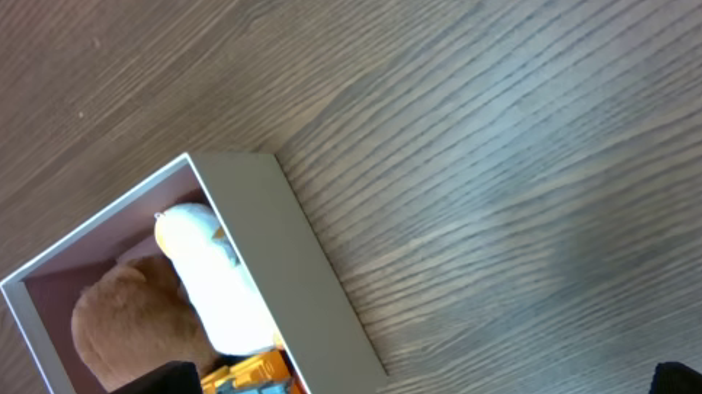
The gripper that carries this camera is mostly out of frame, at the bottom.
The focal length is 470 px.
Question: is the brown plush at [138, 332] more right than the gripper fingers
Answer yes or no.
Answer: no

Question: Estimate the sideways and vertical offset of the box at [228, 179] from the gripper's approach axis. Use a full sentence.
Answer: To center the box at [228, 179] on the tool axis, the gripper moves 12.1 cm left and 3.1 cm down.

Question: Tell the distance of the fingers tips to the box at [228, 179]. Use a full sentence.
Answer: Measured at the fingertips, my distance to the box at [228, 179] is 24.2 cm.

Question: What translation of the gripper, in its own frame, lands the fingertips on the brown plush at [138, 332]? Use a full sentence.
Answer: The hand-frame displacement from the fingertips to the brown plush at [138, 332] is 19.7 cm left, 13.9 cm down and 19.2 cm forward.

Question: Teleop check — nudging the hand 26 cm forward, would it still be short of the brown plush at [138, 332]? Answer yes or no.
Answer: no

